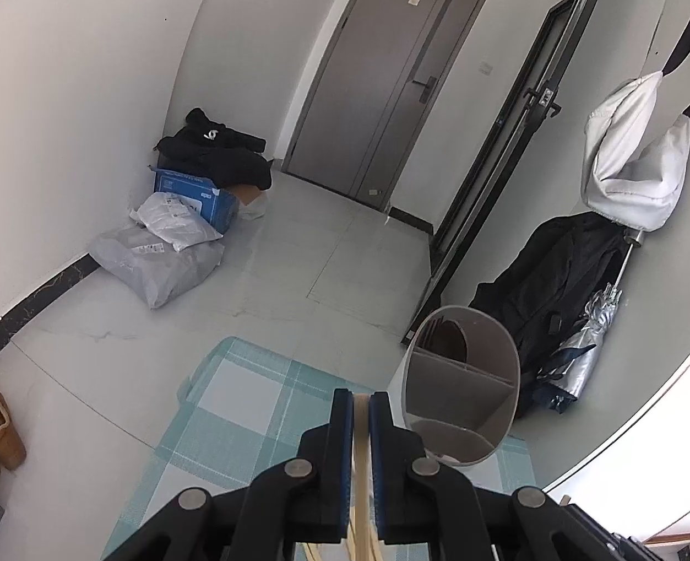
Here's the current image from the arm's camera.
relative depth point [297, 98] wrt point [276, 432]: 189.3 cm
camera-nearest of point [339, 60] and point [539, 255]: point [539, 255]
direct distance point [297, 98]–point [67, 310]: 205.4 cm
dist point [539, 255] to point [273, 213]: 147.8 cm
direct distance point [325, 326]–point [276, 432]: 85.1 cm
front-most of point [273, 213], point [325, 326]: point [325, 326]
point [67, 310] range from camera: 76.4 cm
